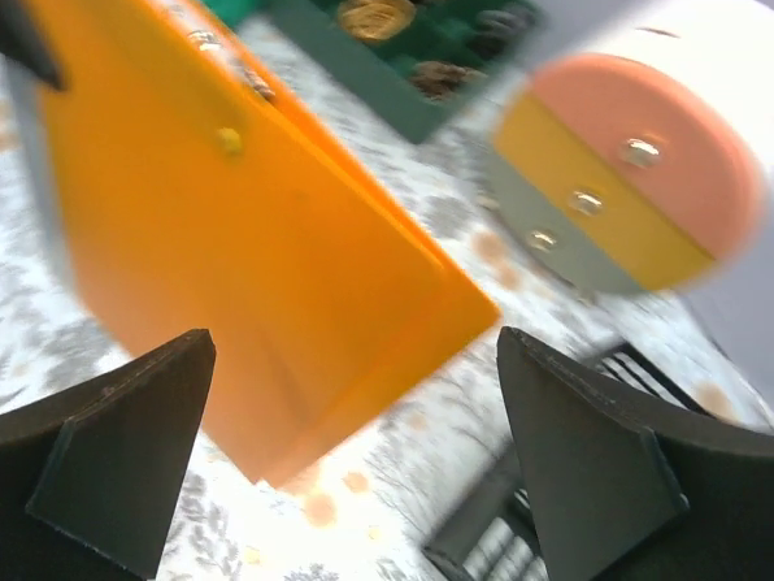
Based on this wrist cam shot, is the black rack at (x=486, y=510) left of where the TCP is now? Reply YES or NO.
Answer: NO
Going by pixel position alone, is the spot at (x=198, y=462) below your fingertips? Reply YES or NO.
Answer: YES
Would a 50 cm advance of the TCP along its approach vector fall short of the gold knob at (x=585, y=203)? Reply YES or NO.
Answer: NO
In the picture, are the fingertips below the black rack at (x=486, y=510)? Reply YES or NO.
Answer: NO
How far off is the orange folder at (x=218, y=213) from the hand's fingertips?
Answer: 7.6 cm
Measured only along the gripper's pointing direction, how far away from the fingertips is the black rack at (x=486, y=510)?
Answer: 3.2 cm
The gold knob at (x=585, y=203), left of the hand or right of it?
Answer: right
